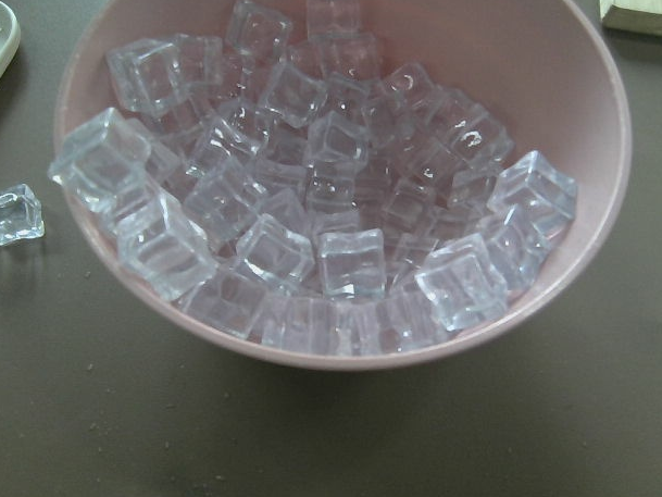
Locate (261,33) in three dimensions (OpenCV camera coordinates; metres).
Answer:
(-0.033, -0.103, 0.241)

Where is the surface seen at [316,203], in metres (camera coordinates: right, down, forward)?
(-0.006, -0.020, 0.225)

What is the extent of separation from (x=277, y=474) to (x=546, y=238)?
148 mm

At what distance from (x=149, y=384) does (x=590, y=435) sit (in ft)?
0.665

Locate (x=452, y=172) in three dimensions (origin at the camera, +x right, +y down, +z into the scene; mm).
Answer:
(58, -36, 241)

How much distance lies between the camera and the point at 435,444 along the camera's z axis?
22.6cm

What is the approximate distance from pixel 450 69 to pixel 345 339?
157 mm

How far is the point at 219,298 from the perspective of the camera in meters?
0.173

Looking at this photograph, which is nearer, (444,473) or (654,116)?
(444,473)

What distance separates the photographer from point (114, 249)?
6.11 inches

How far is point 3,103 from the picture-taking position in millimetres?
296

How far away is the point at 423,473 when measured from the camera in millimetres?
221

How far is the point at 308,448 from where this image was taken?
22.4cm

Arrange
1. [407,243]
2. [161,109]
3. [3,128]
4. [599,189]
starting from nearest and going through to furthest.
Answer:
[599,189] < [161,109] < [407,243] < [3,128]

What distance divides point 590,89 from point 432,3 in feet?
0.291

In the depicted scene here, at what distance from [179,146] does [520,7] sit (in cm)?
15.7

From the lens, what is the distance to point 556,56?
20.9 centimetres

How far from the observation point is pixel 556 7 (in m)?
0.203

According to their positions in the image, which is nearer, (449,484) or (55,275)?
(449,484)

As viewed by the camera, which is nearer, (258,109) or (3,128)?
(258,109)

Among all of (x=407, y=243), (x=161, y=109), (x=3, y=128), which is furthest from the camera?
(x=3, y=128)

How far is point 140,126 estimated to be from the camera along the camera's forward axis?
197 mm

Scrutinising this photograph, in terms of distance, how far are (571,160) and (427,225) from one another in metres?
0.067
